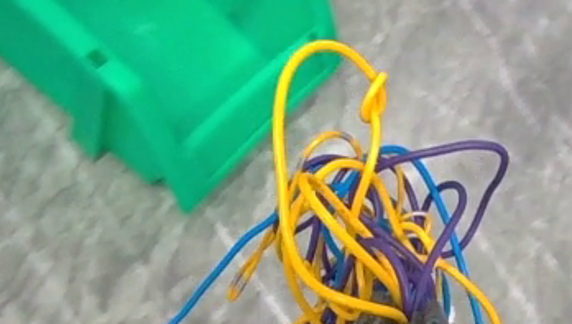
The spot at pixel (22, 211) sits 33.3 centimetres from the camera.
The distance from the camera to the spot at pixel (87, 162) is 35.2 centimetres.
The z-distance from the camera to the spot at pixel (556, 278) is 39.9 centimetres.
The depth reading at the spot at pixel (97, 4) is 38.8 centimetres.
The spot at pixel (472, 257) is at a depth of 38.8 centimetres.
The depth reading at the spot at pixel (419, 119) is 42.0 centimetres.
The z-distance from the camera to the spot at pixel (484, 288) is 38.2 centimetres.
